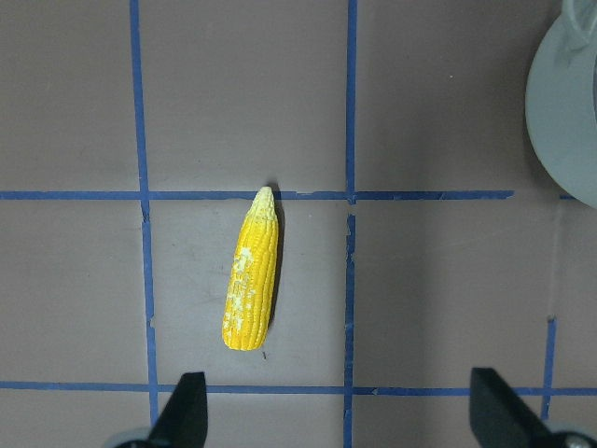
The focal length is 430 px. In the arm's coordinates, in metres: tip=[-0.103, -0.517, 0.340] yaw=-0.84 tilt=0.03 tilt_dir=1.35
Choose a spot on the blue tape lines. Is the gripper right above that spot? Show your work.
Blue tape lines: at (148, 280)
Spot straight below the gripper: (319, 248)
Offset right in the picture ~ -0.204 m
Offset up in the picture ~ -0.035 m
Picture right, in the arm's axes = (cos(yaw), sin(yaw)) = (cos(-0.84), sin(-0.84)) = (0.667, -0.745)
Picture up, in the arm's axes = (-sin(yaw), cos(yaw)) = (0.745, 0.667)
Move = offset right * picture right + offset up * picture up = -0.204 * (0.667, -0.745) + (-0.035) * (0.745, 0.667) = (-0.162, 0.129) m
Goal = tip + move = (-0.103, -0.517) + (-0.162, 0.129) = (-0.265, -0.388) m
Distance to move = sqrt((-0.162)**2 + 0.129**2) = 0.207 m
Lined up (within 0.02 m)? 0.207 >= 0.02, so no
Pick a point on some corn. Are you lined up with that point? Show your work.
Corn: at (252, 286)
Spot straight below the gripper: (319, 248)
Offset right in the picture ~ -0.074 m
Offset up in the picture ~ -0.033 m
Picture right, in the arm's axes = (cos(yaw), sin(yaw)) = (cos(-0.84), sin(-0.84)) = (0.667, -0.745)
Picture up, in the arm's axes = (-sin(yaw), cos(yaw)) = (0.745, 0.667)
Move = offset right * picture right + offset up * picture up = -0.074 * (0.667, -0.745) + (-0.033) * (0.745, 0.667) = (-0.074, 0.033) m
Goal = tip + move = (-0.103, -0.517) + (-0.074, 0.033) = (-0.177, -0.484) m
Distance to move = sqrt((-0.074)**2 + 0.033**2) = 0.081 m
Lined up (within 0.02 m)? 0.081 >= 0.02, so no
